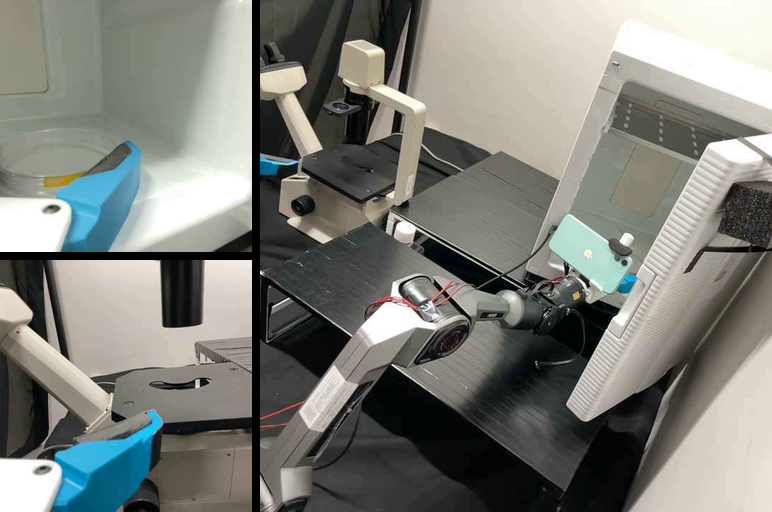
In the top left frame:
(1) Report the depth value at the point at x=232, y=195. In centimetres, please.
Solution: 15.6
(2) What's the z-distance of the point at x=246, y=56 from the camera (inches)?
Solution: 6.1
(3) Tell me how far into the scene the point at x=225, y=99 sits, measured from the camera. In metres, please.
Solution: 0.172
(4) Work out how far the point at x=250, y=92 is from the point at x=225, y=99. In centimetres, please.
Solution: 1.9
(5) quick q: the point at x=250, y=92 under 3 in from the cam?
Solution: No.
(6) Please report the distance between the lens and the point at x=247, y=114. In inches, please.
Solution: 6.3
